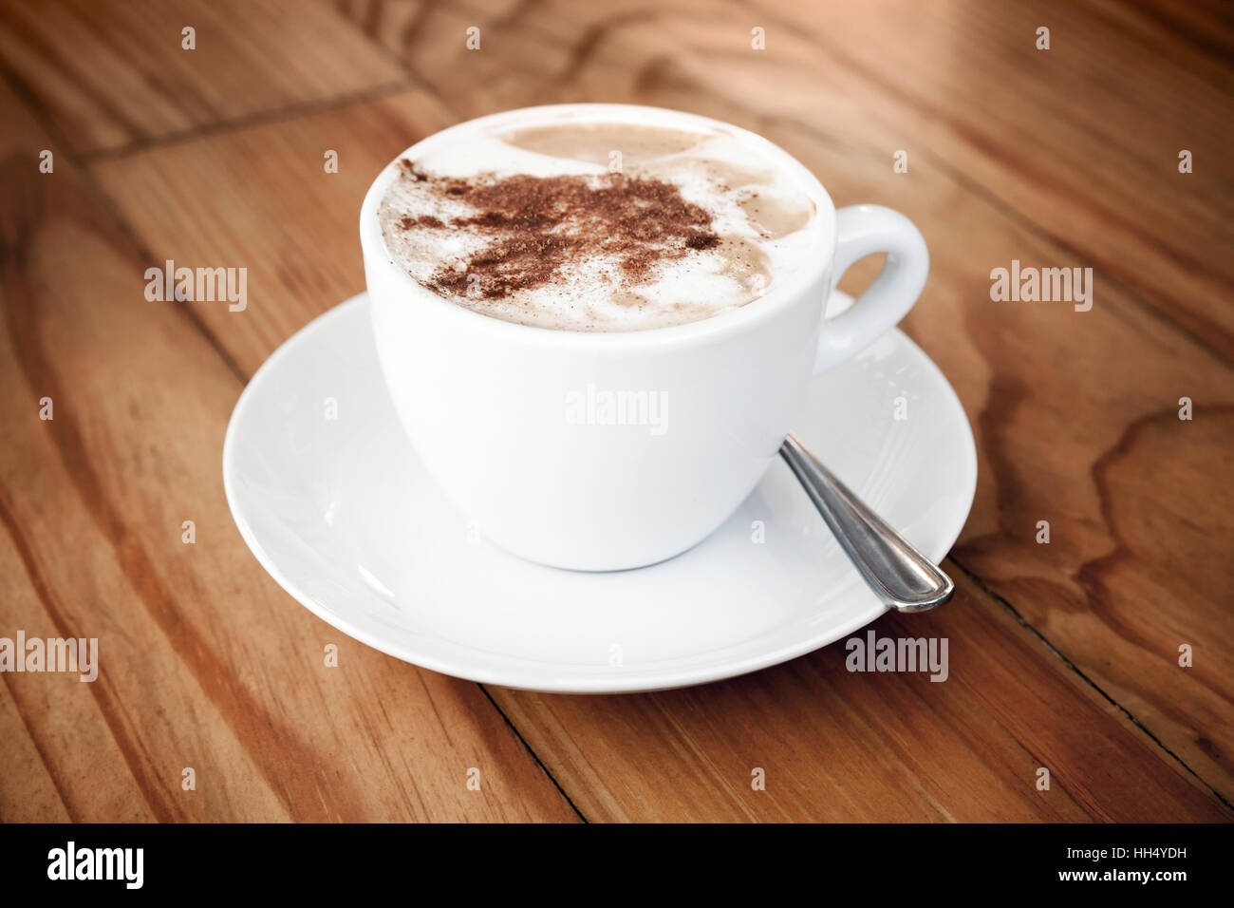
Distance of the metal spoon from camera < 0.2 m? -> no
Looking at this photo, what's the depth of the white coffee cup? -> 0.310 m
How far is point (28, 133) beyond the cup rim at (634, 336) as seen from the camera? -> 0.194 m
How much distance separates the camera from the white saucer? -> 0.338 m
does point (892, 368) exceed 0.7 m in distance from the camera -> no
Tell me the distance from the camera to point (340, 418). -> 0.382 m
So how far away from us is point (1014, 622) in this picture? -> 0.345 m
